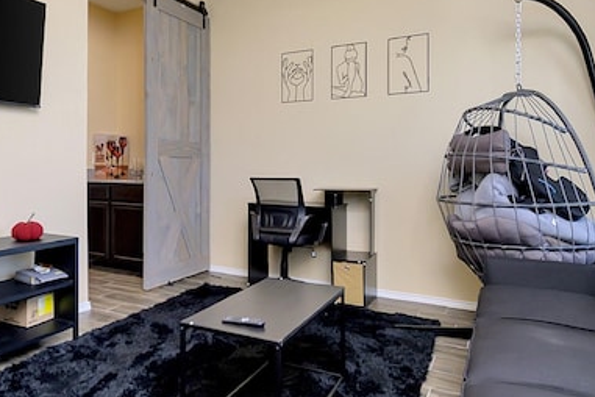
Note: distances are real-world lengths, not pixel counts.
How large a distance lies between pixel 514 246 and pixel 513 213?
0.19 meters

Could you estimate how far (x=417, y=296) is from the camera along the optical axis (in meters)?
4.15

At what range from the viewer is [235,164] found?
479 centimetres

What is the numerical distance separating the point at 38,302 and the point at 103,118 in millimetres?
3202

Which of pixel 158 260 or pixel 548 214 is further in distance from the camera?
pixel 158 260

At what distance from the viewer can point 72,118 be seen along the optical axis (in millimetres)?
3242

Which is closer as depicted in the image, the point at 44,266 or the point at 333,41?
the point at 44,266

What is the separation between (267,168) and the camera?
465 cm

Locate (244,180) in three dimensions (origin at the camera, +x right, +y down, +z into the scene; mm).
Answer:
(-582, -199, 4766)

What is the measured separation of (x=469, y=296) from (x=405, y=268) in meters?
0.52

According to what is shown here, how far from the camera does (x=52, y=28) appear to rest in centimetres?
300

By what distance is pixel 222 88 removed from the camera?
15.7 feet

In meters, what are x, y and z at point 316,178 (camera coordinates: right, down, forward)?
(0.15, -0.20, 4.46)

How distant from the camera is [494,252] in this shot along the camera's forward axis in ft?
9.15

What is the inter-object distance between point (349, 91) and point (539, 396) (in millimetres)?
3235

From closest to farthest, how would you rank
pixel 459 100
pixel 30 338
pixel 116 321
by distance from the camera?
1. pixel 30 338
2. pixel 116 321
3. pixel 459 100

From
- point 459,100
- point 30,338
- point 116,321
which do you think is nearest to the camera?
point 30,338

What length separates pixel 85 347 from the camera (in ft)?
8.85

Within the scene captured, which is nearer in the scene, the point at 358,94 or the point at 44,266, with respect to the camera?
the point at 44,266

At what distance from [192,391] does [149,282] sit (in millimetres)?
1904

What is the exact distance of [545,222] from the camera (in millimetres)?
2705

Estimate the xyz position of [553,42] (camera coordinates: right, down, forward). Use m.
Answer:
(1.89, -1.19, 3.68)

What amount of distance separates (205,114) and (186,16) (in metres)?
1.04
